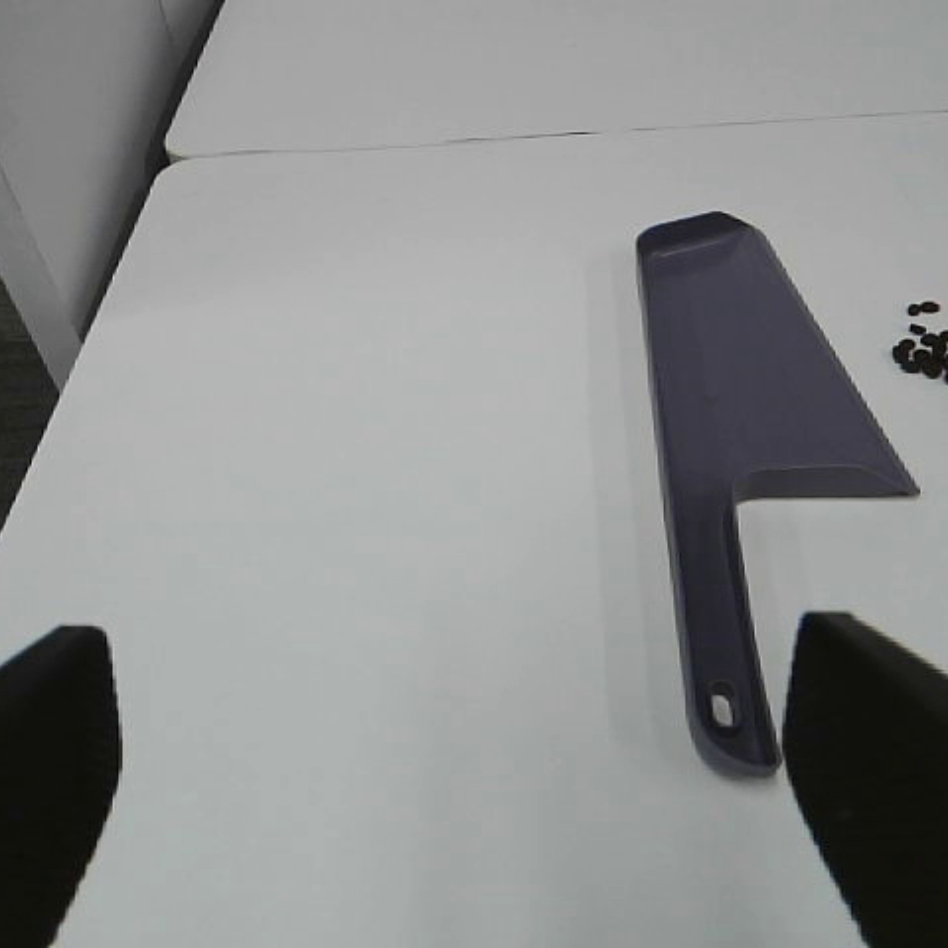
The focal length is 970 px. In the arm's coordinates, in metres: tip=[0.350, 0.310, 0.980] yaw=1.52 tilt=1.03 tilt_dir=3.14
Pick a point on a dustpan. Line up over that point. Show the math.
Dustpan: pixel (757, 437)
Where the gripper would land: below the image
Error right in the image ≈ 0.133 m
Error up in the image ≈ 0.238 m
Image right, in the arm's axes = (cos(yaw), sin(yaw)) = (cos(1.52), sin(1.52)) = (0.051, 0.999)
Image up, in the arm's axes = (-sin(yaw), cos(yaw)) = (-0.999, 0.051)
Move = error right × image right + error up × image up = 0.133 × (0.051, 0.999) + 0.238 × (-0.999, 0.051) = (-0.231, 0.145) m
Goal = tip + move = (0.350, 0.310) + (-0.231, 0.145) = (0.119, 0.455) m
Length of the move = √((-0.231)² + 0.145²) = 0.273 m
Lined up before moving (within 0.02 m)? 0.273 ≥ 0.02, so no
